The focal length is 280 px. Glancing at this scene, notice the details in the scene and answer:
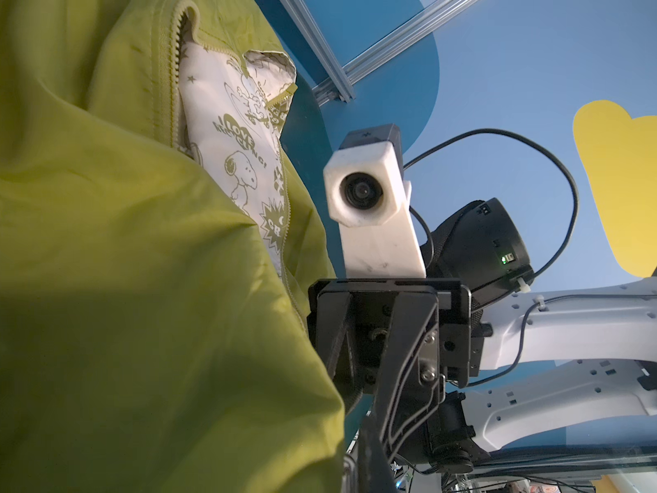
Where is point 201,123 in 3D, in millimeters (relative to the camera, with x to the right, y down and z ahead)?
(-97, -86, 222)

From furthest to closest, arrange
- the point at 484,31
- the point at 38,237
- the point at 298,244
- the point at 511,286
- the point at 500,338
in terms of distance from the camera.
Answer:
1. the point at 484,31
2. the point at 298,244
3. the point at 500,338
4. the point at 511,286
5. the point at 38,237

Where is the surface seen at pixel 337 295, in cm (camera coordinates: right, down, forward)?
(0.5, 2.8, 15.9)

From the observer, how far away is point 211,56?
0.808 ft

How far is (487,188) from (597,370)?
43.2 cm

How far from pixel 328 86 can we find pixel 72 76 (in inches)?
27.10

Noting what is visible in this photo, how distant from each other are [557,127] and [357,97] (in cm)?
46.4

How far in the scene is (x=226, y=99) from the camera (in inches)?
9.80

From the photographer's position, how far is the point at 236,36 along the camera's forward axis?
11.50 inches

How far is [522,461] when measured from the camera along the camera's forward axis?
59.0 cm

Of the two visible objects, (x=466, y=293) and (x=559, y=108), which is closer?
(x=466, y=293)

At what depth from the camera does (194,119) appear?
22.1 cm

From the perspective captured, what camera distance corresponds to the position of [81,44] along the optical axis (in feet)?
0.541

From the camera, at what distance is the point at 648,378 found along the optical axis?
0.271m

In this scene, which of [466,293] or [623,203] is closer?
[466,293]

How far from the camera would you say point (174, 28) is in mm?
198

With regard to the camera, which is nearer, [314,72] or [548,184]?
[548,184]

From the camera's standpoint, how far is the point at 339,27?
0.649m

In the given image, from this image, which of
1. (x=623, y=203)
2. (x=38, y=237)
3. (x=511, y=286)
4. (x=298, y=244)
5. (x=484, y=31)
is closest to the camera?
(x=38, y=237)

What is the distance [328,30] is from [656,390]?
0.772m

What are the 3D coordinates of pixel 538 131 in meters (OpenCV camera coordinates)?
(0.464, -0.234, 0.613)

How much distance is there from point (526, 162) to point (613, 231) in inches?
8.51

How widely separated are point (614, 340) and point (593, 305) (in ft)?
0.104
